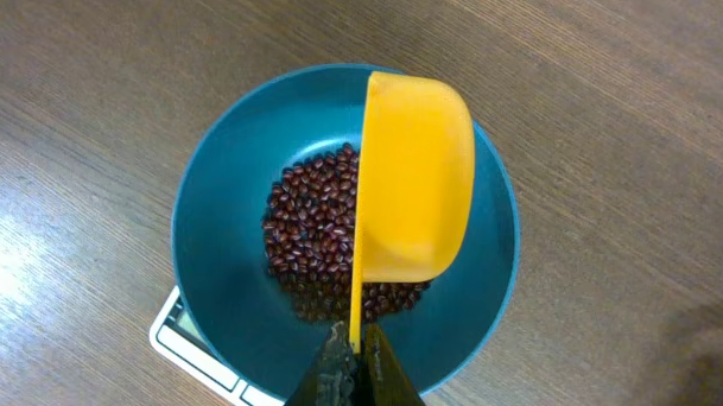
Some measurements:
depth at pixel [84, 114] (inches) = 11.8
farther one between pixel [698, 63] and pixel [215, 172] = pixel [698, 63]
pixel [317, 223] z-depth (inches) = 9.7
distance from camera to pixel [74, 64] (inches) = 12.0
